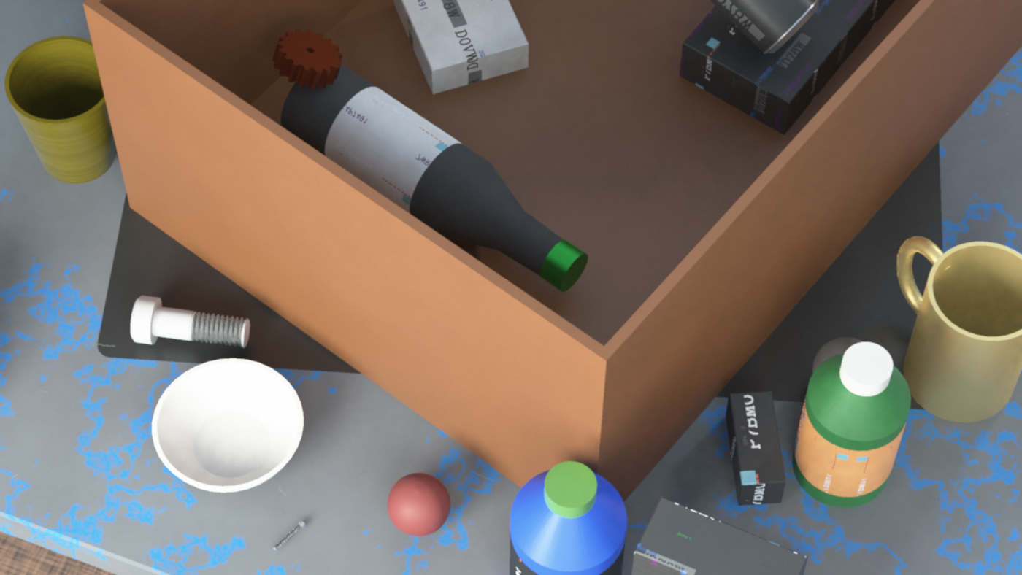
In this image, the depth of the bolt at (290, 535) is roughly 1.5 m.
The direct distance between the box at (755, 448) and the gear at (307, 58) works out to 0.4 m.
The segment joining the bolt at (290, 535) and the cup at (62, 94) has a length of 0.4 m.
The camera sees the gear at (307, 58) at a depth of 1.6 m.
The estimated depth of the box at (755, 448) from the camera is 1.5 m.
The cup at (62, 94) sits 1.6 m from the camera.
The camera sees the spot at (174, 409) at a depth of 1.5 m.
